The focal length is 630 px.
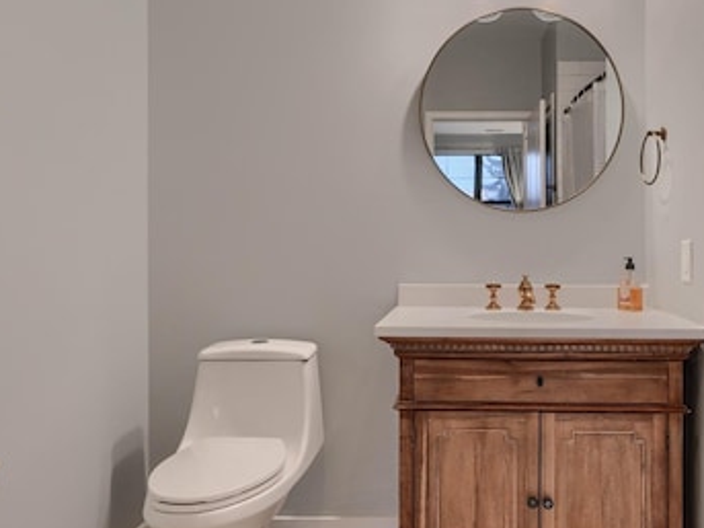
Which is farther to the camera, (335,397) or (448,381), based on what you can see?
(335,397)

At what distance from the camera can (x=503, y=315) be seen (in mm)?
2115

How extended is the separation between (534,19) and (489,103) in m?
0.34

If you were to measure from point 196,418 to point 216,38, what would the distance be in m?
1.36

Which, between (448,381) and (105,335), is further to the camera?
(105,335)

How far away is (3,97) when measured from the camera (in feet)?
5.69

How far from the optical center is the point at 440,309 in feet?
7.32

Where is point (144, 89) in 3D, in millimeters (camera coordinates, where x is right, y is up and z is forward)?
(-744, 645, 2420)

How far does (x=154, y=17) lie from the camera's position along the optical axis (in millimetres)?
2416

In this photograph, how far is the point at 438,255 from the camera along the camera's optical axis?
7.57 ft

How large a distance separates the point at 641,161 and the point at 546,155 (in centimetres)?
33

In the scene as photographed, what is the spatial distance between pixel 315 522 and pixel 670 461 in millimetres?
1313

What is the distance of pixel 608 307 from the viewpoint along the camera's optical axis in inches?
86.6

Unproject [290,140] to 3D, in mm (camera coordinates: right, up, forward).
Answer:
(-215, 457, 2362)

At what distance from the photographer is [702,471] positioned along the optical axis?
5.31ft

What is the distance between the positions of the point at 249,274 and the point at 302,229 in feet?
0.85

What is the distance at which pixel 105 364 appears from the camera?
2.22 metres

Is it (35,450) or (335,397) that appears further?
(335,397)

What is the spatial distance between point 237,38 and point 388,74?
579 millimetres

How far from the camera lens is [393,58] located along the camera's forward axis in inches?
89.9

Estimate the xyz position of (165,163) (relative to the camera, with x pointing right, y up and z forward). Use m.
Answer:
(-0.67, 0.38, 2.44)
